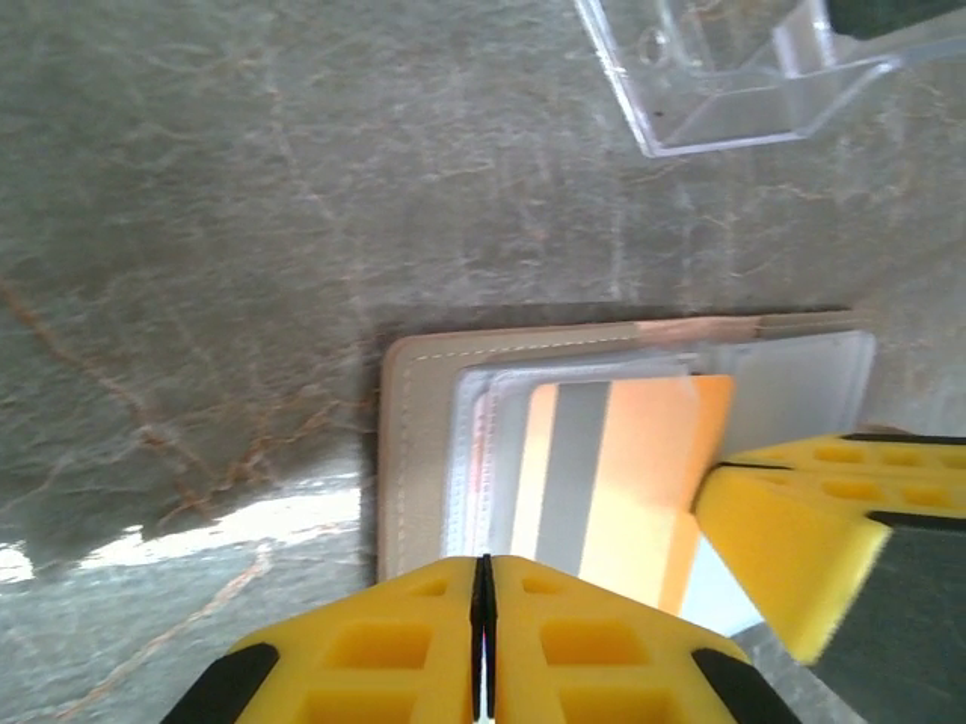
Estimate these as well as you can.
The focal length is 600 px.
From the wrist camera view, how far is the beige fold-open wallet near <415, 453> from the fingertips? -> 30 mm
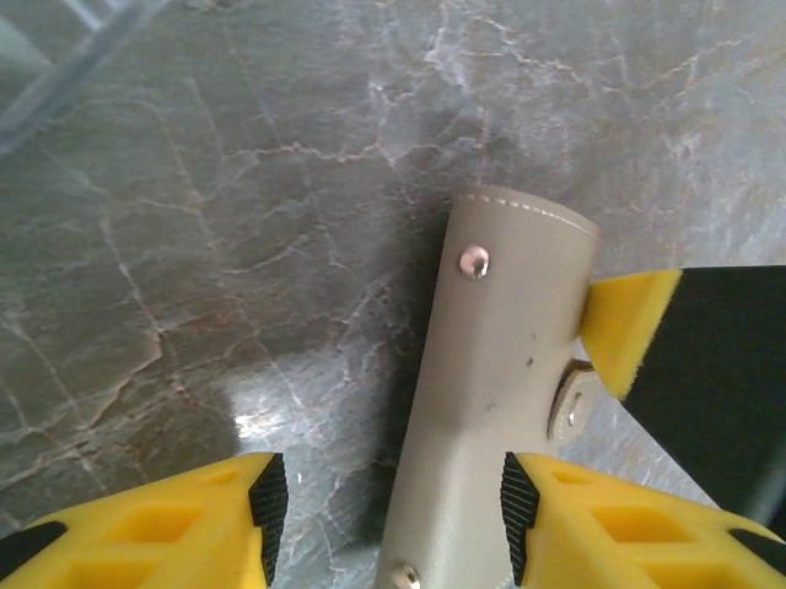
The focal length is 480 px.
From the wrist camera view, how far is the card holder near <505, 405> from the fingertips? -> 32 mm
